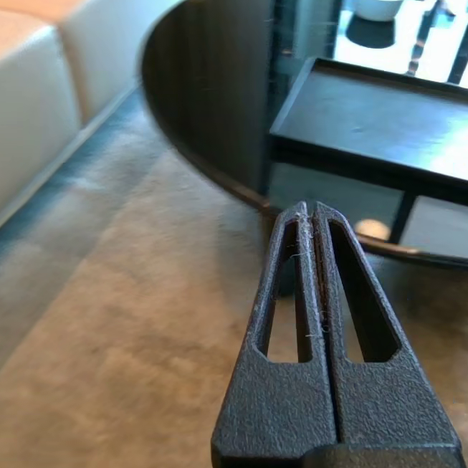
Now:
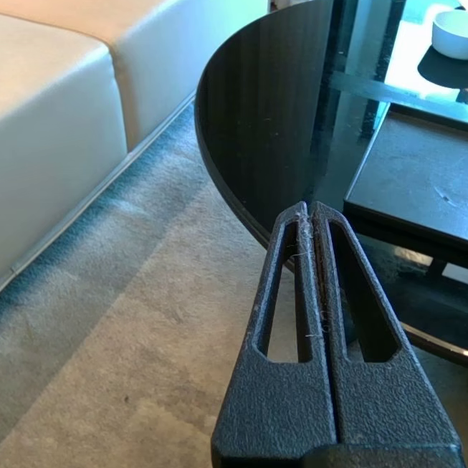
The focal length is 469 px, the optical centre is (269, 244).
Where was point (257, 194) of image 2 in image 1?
[196, 135]
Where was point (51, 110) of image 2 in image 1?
[2, 84]
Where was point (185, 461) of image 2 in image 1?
[154, 397]
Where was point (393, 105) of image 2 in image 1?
[318, 60]
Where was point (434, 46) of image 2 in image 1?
[357, 11]
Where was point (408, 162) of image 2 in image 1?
[328, 104]
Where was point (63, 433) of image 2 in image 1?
[37, 384]
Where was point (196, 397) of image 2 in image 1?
[160, 343]
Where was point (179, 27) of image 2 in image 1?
[121, 8]
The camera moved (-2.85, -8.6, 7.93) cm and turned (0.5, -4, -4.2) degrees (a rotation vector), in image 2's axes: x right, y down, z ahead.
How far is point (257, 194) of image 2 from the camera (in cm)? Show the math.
In image 1: (196, 135)
Lens distortion: small
With the camera's turn undone = (196, 135) rotated by (-0.5, 4, 4.2) degrees = (237, 136)
Shift in y = 136 − 194 = -58 px
Pixels from centre = 136 − 244 = -108 px
Depth = (focal length × move down − pixels from centre × move ahead) / shift = (469 × (-8.6) − (-108) × 7.93) / (-58) = (-4033.4 − (-856.44)) / (-58) = -3176.96 / (-58) = 54.8 cm
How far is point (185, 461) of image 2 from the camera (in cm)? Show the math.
In image 1: (154, 397)
Lens distortion: small
With the camera's turn undone = (154, 397) rotated by (-0.5, 4, 4.2) degrees = (177, 392)
Shift in y = 392 − 461 = -69 px
Pixels from centre = 392 − 244 = 148 px
Depth = (focal length × move down − pixels from centre × move ahead) / shift = (469 × (-8.6) − 148 × 7.93) / (-69) = (-4033.4 − 1173.64) / (-69) = -5207.04 / (-69) = 75.5 cm
